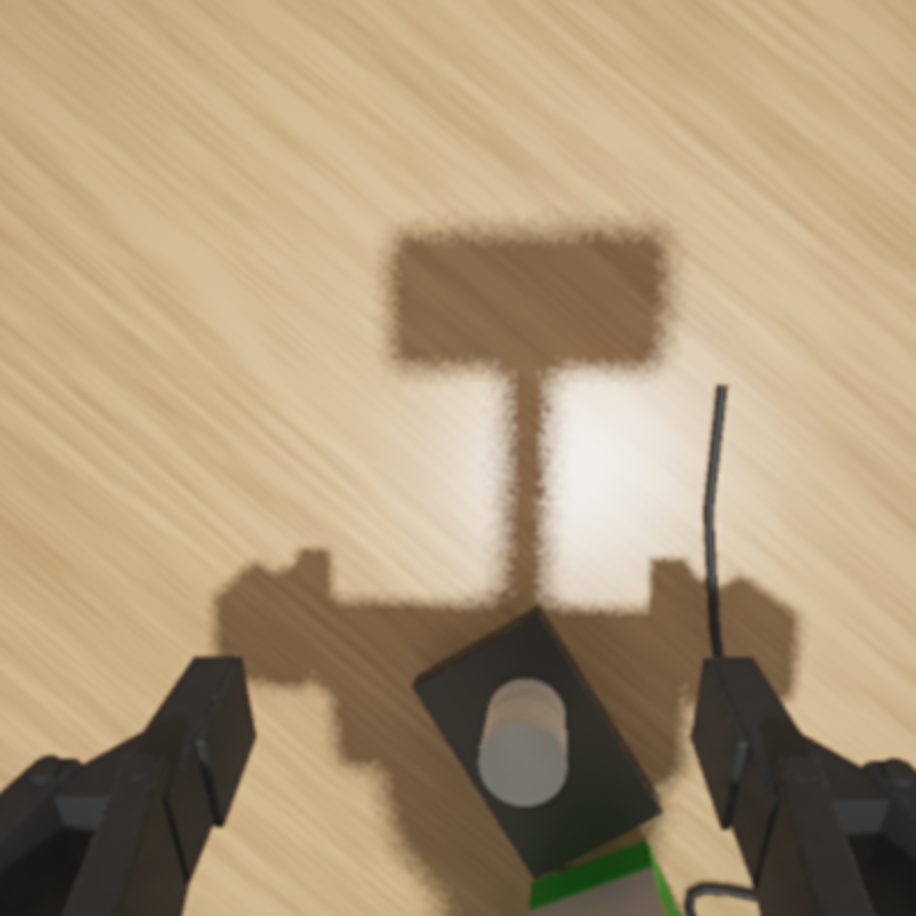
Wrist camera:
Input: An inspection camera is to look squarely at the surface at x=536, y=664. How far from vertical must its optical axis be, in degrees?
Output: 0
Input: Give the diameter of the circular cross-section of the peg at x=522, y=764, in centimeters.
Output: 2.1
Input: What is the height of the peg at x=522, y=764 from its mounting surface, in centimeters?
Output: 2.8
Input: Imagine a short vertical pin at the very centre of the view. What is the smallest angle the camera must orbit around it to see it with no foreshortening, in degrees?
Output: 82
